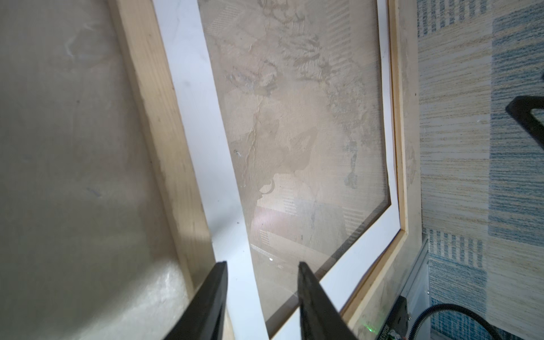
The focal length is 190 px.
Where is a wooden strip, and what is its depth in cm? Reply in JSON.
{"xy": [133, 13], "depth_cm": 8.3}
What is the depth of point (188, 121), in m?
0.109
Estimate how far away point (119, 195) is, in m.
0.094
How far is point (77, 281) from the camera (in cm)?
8.5
